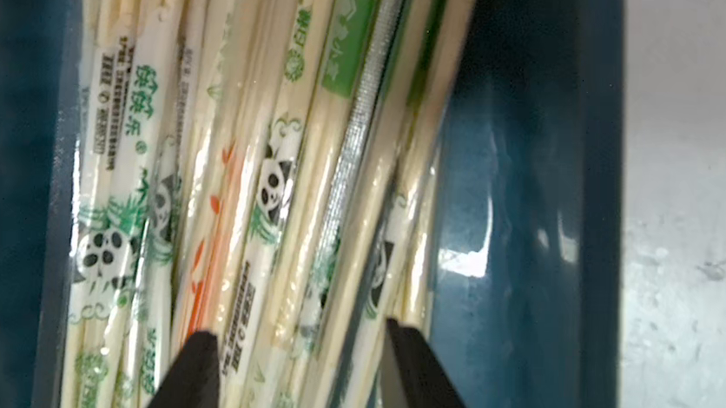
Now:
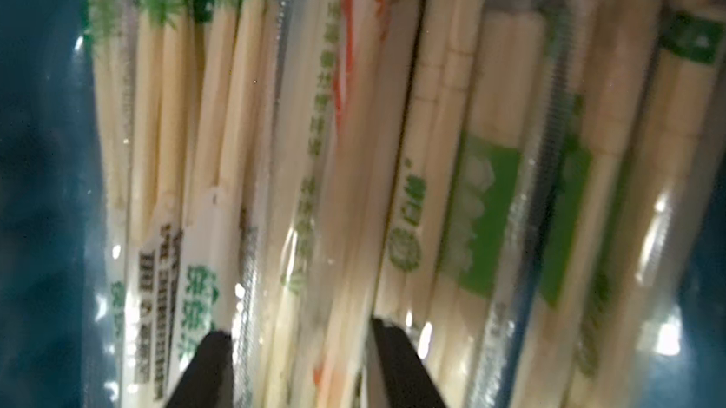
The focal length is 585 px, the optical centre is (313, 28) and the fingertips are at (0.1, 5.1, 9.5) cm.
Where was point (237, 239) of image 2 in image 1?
[176, 52]
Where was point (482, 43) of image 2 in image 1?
out of view
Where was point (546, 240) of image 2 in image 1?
[389, 58]
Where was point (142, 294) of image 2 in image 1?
[102, 86]
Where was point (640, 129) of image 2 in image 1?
out of view
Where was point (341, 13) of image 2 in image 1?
out of view
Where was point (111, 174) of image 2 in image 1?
[88, 3]
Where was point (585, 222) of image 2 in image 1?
[411, 37]
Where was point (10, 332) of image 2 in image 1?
[3, 119]
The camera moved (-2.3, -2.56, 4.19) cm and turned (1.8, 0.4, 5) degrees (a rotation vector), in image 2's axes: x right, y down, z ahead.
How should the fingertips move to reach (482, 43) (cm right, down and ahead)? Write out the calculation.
Match in image 1: out of view, so can't triangulate
Estimated depth ≈ 10.4 cm
Right of the camera = (x - centre x) × depth / focal length = (482 - 313) × 10.4 / 585 = 3.0 cm
Down from the camera = (y - centre y) × depth / focal length = (43 - 28) × 10.4 / 585 = 0.3 cm
From the fingertips = (right, down, depth) - fingertips = (3.0, 0.3, 10.4) - (0.1, 5.1, 9.5) = (2.9, -4.8, 0.9) cm
Is that point where the fingertips would close? no
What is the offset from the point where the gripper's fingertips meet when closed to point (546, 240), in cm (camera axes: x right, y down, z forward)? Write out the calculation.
Match in image 1: (389, 58)
Lens distortion: small
Without the rotation = (389, 58) rotated by (-1.8, -0.4, -5) degrees = (388, 70)
Disparity in y = 70 - 240 = -170 px
Pixels from centre = 70 - 28 = 42 px
Depth = (focal length × move down - pixels from centre × move ahead) / disparity = (585 × (-2.56) - 42 × 4.19) / (-170) = (-1497.6 - 175.98) / (-170) = -1673.58 / (-170) = 9.8 cm
Right of the camera ≈ 4.0 cm
Down from the camera ≈ 3.3 cm
From the fingertips = (right, down, depth) - fingertips = (4.0, 3.3, 9.8) - (0.1, 5.1, 9.5) = (3.9, -1.8, 0.3) cm
Is that point where the fingertips would close? maybe
